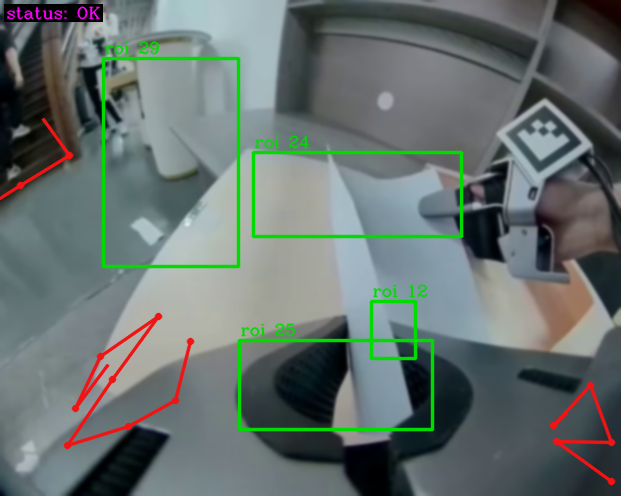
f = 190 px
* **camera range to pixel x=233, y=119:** 465 mm.
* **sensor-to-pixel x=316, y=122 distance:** 520 mm.
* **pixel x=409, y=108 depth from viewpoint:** 373 mm.
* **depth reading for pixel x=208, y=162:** 293 mm.
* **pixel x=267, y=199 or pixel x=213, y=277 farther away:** Pixel x=267, y=199.
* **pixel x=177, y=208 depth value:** 842 mm.
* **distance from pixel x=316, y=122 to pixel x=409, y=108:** 283 mm.
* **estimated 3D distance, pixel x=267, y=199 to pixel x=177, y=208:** 871 mm.
